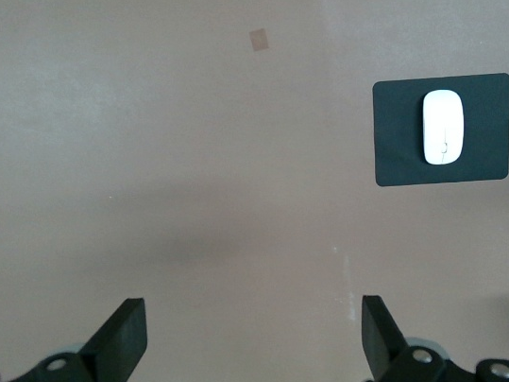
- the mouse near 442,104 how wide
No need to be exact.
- I'd put it at 6 cm.
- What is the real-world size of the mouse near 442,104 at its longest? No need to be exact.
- About 11 cm.
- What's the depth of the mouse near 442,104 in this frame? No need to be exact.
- I'd say 54 cm.
